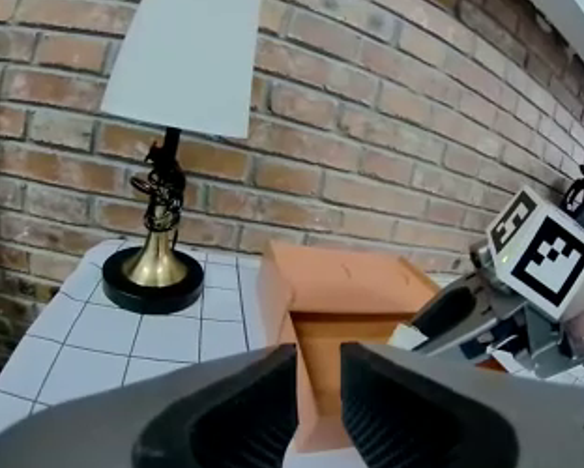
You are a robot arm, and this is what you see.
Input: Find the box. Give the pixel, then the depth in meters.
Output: (339,291), 0.34 metres
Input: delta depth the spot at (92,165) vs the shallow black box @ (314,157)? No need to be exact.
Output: Not in frame
